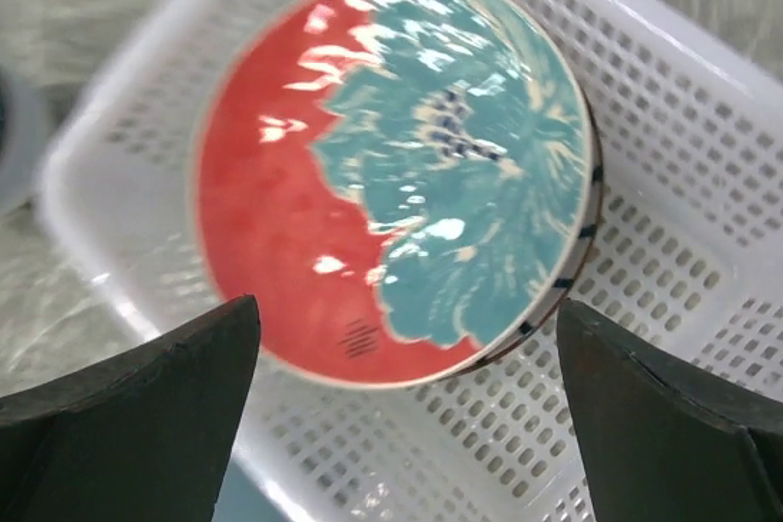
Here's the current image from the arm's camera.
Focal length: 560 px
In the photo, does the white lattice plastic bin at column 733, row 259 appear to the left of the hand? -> no
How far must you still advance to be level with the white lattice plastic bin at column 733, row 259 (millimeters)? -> About 106 millimeters.
